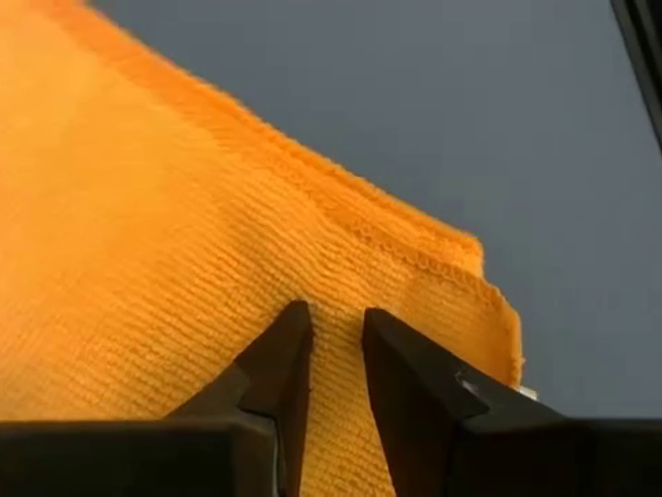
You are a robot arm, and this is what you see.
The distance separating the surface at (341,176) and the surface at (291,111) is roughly 20 millimeters.
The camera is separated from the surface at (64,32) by 104 millimeters.
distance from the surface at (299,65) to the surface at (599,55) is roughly 94 millimeters
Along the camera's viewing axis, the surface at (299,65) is 102 millimeters out.
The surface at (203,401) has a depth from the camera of 62 millimeters.
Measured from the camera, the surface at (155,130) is 109 millimeters away.
